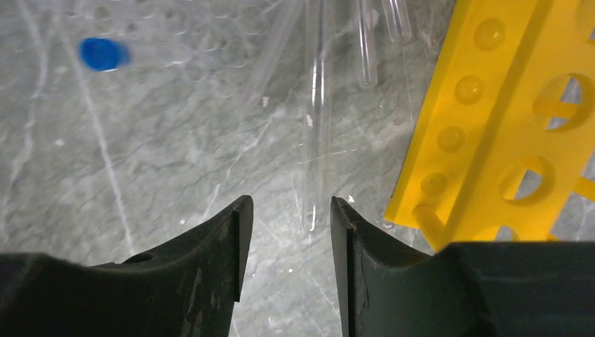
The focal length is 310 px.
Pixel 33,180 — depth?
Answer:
The camera is 9.4 inches from pixel 33,180.
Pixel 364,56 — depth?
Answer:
The camera is 7.7 inches from pixel 364,56.
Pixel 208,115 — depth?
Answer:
The camera is 8.4 inches from pixel 208,115.
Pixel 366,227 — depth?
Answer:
The camera is 4.0 inches from pixel 366,227.
